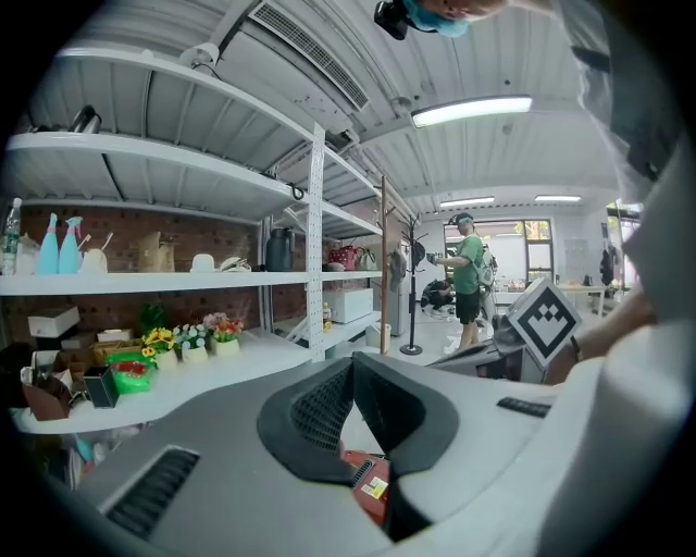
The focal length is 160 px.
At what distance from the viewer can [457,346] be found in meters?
2.015

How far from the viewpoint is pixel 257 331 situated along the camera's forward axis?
3.547 feet

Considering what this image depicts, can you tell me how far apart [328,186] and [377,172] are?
3.773 feet

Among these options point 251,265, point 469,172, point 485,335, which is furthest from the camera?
point 469,172

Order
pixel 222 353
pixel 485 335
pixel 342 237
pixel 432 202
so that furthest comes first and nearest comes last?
pixel 432 202, pixel 485 335, pixel 342 237, pixel 222 353

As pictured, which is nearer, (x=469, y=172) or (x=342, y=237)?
(x=342, y=237)

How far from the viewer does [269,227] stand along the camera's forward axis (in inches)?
47.99

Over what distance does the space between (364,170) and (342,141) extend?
0.588 meters

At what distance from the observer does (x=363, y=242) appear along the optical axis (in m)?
2.732

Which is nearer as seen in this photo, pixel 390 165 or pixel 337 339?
pixel 337 339

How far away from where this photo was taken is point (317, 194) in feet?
2.887

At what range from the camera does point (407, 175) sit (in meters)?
2.910

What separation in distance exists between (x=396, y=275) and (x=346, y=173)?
3.084 ft

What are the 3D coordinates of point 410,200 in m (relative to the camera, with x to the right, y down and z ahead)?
(1.592, -2.115, 4.141)

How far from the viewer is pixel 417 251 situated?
6.341ft

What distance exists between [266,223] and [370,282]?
69.95 inches

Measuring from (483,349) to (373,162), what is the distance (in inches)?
123.88

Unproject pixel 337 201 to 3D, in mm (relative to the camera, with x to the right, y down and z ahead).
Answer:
(-178, -909, 1861)

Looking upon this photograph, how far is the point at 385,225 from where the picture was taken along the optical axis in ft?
3.622

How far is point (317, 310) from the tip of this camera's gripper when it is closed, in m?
0.826

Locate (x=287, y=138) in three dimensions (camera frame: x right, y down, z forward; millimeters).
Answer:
(-404, -867, 805)

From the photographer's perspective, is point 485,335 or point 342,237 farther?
point 485,335

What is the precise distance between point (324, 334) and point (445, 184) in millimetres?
3807

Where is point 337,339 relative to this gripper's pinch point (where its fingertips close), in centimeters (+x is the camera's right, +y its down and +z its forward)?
(-10.8, 36.7, 95.3)

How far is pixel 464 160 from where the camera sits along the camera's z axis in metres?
2.178

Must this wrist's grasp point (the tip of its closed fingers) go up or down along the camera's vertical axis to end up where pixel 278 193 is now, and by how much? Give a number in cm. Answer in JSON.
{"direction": "up", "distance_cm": 44.5}

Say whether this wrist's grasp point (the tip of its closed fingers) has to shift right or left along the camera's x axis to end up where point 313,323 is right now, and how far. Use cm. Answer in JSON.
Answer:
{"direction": "left", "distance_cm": 22.1}
